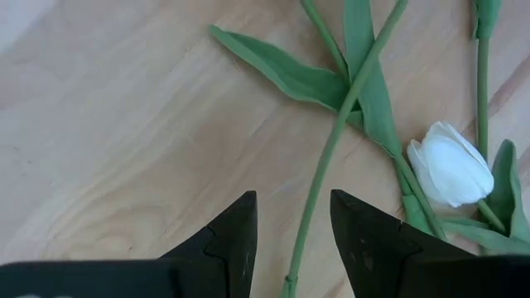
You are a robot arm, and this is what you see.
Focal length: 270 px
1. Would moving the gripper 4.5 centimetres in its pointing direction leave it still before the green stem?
No
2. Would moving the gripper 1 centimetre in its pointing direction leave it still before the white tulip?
Yes
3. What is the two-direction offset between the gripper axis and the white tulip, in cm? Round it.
right by 8, up by 0
